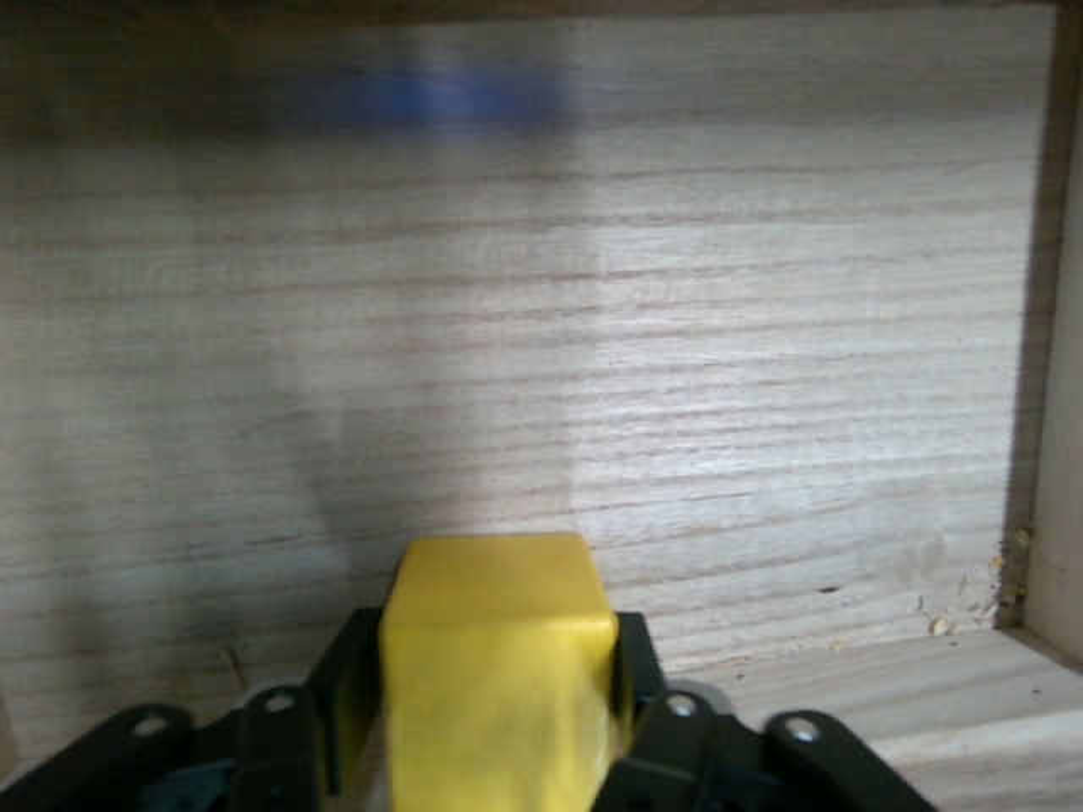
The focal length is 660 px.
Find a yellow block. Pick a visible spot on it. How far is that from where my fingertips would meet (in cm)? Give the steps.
Where the fingertips would meet: at (502, 647), depth ≈ 16.4 cm
Yellow block: at (493, 667), depth ≈ 13.3 cm
Forward = object depth - fingertip depth = 13.3 - 16.4 = -3.1 cm
Right of the fingertips ≈ 0.0 cm
Down from the fingertips ≈ -0.7 cm
Total distance = √(forward² + right² + down²) = √((-3.1)² + 0.0² + (-0.7)²) = 3.2 cm
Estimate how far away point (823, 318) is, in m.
0.18
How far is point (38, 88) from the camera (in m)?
0.15
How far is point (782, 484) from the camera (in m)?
0.18
